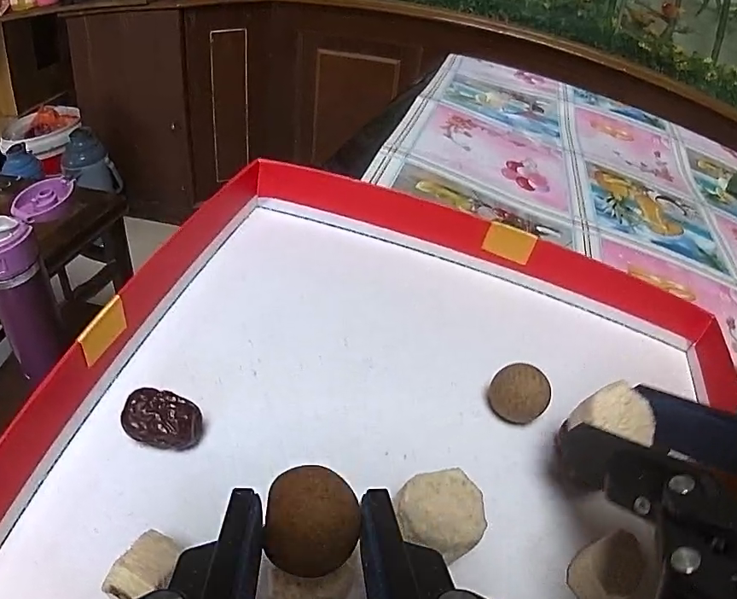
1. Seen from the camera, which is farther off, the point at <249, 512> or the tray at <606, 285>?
The tray at <606, 285>.
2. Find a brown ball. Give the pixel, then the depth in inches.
<314, 518>, 4.1 in
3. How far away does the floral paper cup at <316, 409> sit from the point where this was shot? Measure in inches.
I'd need a view that shows the floral paper cup, and this one doesn't.
